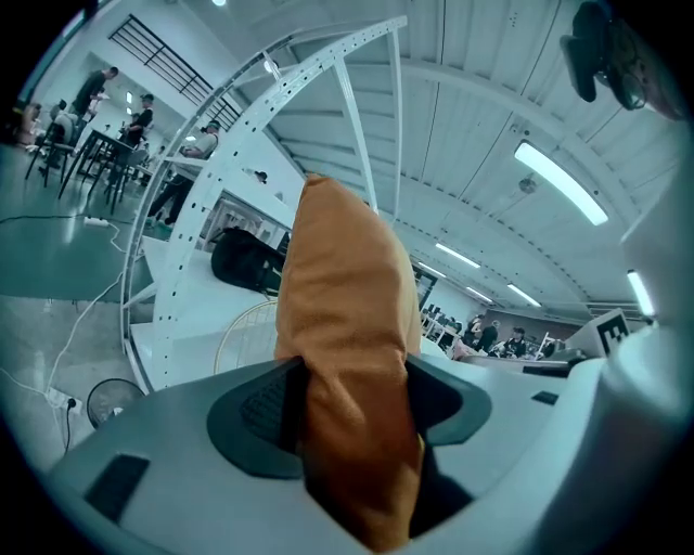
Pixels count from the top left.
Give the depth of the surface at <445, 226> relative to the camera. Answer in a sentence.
From where the picture was taken, the surface at <445, 226> is about 3.34 metres away.

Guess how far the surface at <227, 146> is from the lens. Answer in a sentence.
The surface at <227, 146> has a depth from the camera of 0.21 metres.

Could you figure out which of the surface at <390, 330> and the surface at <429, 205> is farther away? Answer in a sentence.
Of the surface at <390, 330> and the surface at <429, 205>, the one with the larger depth is the surface at <429, 205>.

